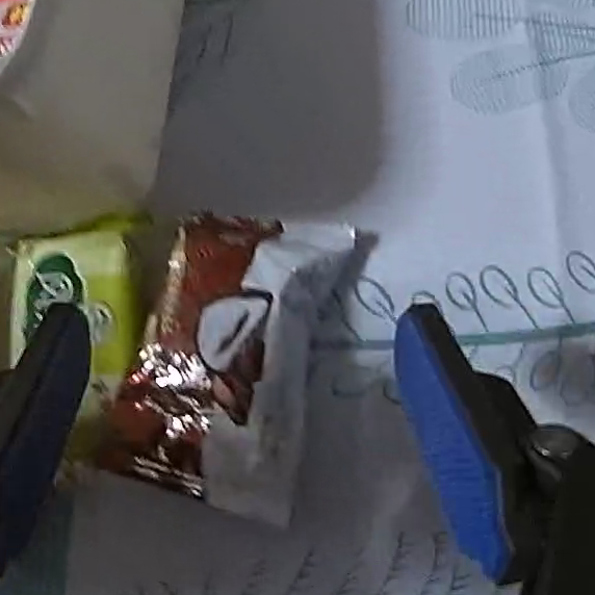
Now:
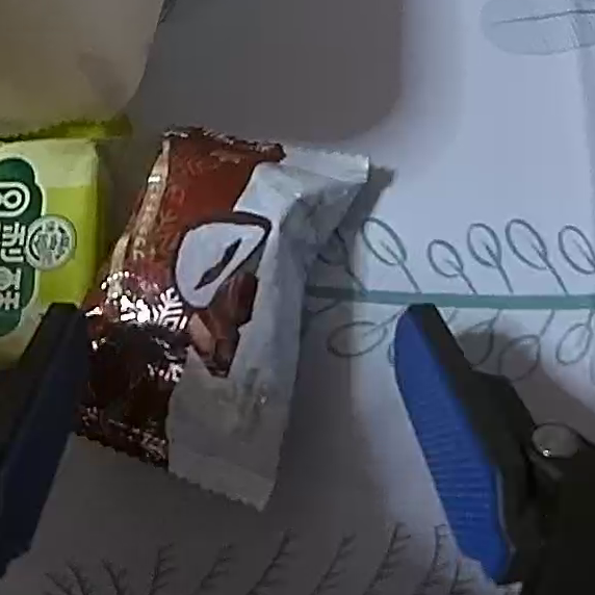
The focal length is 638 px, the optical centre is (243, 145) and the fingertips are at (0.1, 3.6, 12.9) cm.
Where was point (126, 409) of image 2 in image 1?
[167, 455]
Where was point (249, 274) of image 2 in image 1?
[257, 339]
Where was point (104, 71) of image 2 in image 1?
[123, 176]
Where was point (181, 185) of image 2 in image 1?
[197, 268]
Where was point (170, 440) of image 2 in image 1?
[206, 479]
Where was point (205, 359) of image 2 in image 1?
[228, 411]
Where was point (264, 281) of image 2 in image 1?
[271, 344]
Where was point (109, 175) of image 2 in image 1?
[137, 262]
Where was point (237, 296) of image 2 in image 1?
[249, 358]
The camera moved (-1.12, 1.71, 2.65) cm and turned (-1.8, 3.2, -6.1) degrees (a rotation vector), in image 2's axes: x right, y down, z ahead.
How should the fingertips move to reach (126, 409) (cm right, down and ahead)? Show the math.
Same point in image 1: (167, 455)
Lens distortion: too large to triangulate
Depth ≈ 12.2 cm
Right of the camera ≈ -2.4 cm
Down from the camera ≈ 5.4 cm
Offset = (right, down, depth) − fingertips = (-2.4, 5.4, 12.2) − (0.1, 3.6, 12.9) = (-2.5, 1.8, -0.7) cm
Between the fingers? maybe
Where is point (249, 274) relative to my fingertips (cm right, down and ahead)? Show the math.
Same point in image 1: (257, 339)
Lens distortion: small
Without the rotation = (257, 339) rotated by (1.8, -3.2, 6.1) degrees = (202, 316)
Shift in x = 202 − 249 = -47 px
Pixels from centre = 202 − 243 = -41 px
Depth = (focal length × move right − pixels from centre × move ahead) ÷ shift = (638 × (-1.12) − (-41) × 2.65) ÷ (-47) = (-714.56 − (-108.65)) ÷ (-47) = -605.91 ÷ (-47) = 12.9 cm
Right of the camera = (x − centre x) × depth ÷ focal length = (249 − 243) × 12.9 ÷ 638 = 0.1 cm
Down from the camera = (y − centre y) × depth ÷ focal length = (274 − 145) × 12.9 ÷ 638 = 2.6 cm
Offset = (right, down, depth) − fingertips = (0.1, 2.6, 12.9) − (0.1, 3.6, 12.9) = (0.0, -1.0, 0.0) cm
Between the fingers? yes
